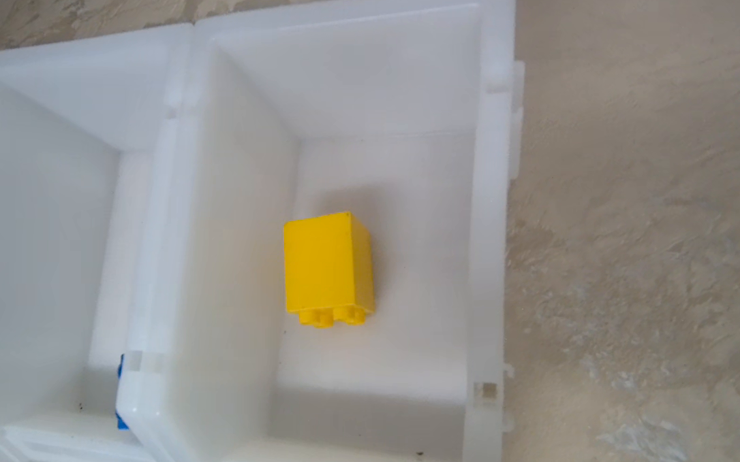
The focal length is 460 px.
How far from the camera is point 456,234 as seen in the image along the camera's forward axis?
0.218 meters

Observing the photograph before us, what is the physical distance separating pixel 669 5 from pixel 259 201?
20.3 centimetres

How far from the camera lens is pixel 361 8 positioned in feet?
0.557

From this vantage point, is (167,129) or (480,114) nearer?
(480,114)

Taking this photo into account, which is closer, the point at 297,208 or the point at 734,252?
the point at 734,252

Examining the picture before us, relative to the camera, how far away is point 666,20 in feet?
0.716

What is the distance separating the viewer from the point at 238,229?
19.8cm

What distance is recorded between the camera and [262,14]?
18.2cm

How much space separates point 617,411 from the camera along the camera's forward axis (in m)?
0.179

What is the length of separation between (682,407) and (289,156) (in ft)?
0.672

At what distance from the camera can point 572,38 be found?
0.752 ft

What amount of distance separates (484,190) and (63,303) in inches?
9.20

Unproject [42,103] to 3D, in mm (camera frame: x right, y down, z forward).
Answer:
(-163, -58, 243)

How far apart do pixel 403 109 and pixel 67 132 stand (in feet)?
0.597

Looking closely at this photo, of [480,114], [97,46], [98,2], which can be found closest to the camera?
[480,114]

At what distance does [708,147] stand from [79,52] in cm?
26.9

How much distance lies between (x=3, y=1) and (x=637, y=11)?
428 millimetres

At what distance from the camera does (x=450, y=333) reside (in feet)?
0.676

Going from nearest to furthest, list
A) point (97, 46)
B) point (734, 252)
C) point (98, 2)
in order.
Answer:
point (734, 252)
point (97, 46)
point (98, 2)

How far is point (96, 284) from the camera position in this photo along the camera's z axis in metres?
0.269

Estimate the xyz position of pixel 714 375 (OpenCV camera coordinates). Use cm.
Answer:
(13.6, 5.4, 17.3)

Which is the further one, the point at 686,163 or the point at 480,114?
the point at 686,163

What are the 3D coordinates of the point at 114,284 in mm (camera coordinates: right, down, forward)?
(-149, 31, 270)
